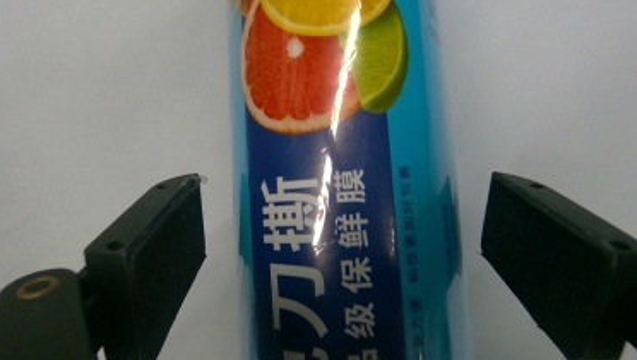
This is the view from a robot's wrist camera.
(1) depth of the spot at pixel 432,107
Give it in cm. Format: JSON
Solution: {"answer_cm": 8.3}
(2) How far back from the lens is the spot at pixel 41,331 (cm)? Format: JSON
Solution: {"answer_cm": 5.1}
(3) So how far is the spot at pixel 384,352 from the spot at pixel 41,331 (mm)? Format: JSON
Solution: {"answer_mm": 58}
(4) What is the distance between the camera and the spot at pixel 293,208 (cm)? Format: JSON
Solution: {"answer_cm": 7.9}
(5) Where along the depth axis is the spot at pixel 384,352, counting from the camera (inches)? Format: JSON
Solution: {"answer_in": 2.9}
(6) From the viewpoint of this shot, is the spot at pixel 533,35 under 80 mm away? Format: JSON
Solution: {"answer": false}
